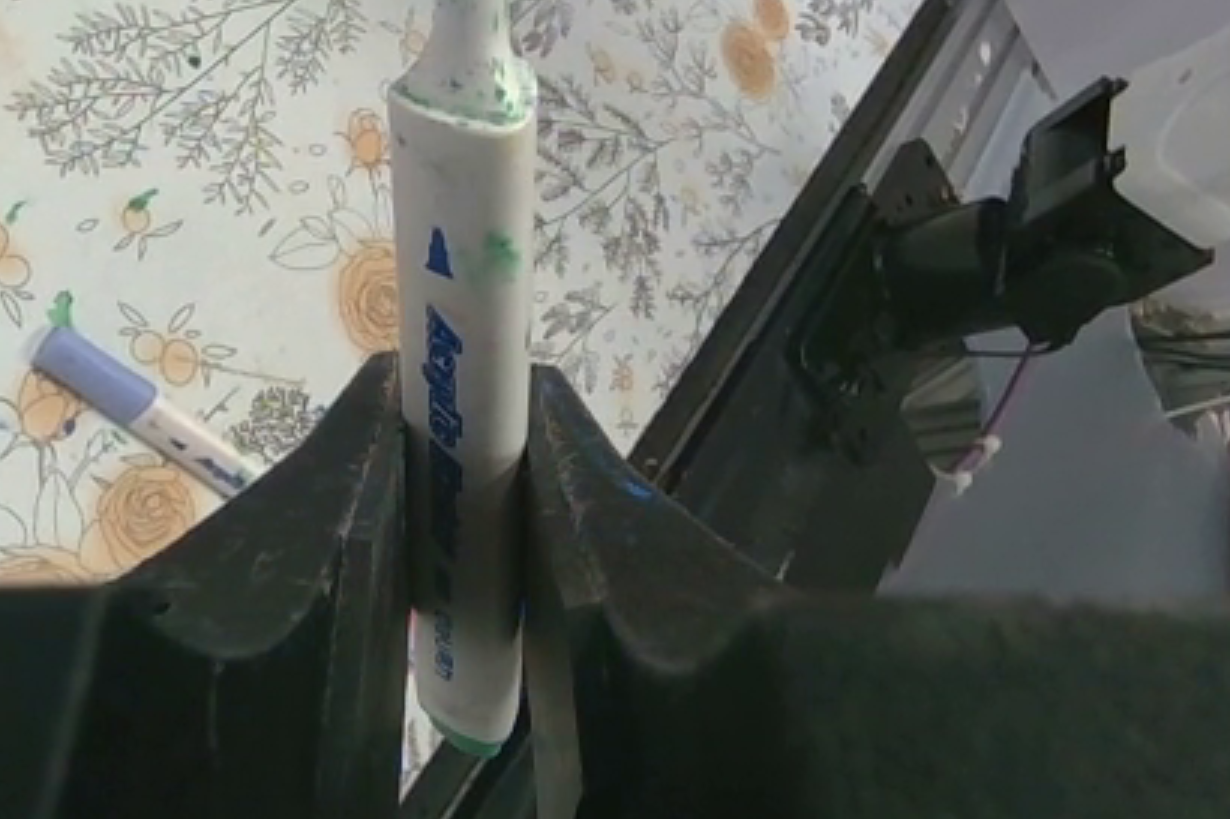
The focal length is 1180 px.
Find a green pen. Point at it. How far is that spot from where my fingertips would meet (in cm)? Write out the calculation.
Where the fingertips would meet: pixel (466, 384), depth ≈ 14.9 cm
Green pen: pixel (460, 202), depth ≈ 9.6 cm
Forward = object depth - fingertip depth = 9.6 - 14.9 = -5.3 cm
Right of the fingertips ≈ 0.0 cm
Down from the fingertips ≈ -2.1 cm
Total distance = √(forward² + right² + down²) = √((-5.3)² + 0.0² + (-2.1)²) = 5.7 cm
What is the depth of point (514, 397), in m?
0.111
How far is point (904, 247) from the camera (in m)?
0.561
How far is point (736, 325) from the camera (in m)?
0.502
